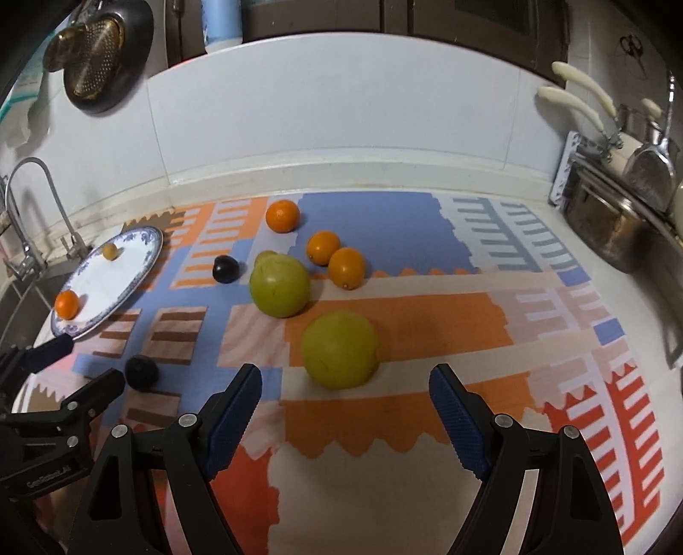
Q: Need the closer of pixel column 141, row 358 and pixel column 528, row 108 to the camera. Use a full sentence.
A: For pixel column 141, row 358 versus pixel column 528, row 108, closer to the camera is pixel column 141, row 358.
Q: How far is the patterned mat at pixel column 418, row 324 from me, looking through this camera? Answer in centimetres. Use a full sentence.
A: The estimated depth of the patterned mat at pixel column 418, row 324 from the camera is 20.2 cm.
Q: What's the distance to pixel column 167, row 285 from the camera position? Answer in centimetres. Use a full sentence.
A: Measured from the camera, pixel column 167, row 285 is 23.7 cm away.
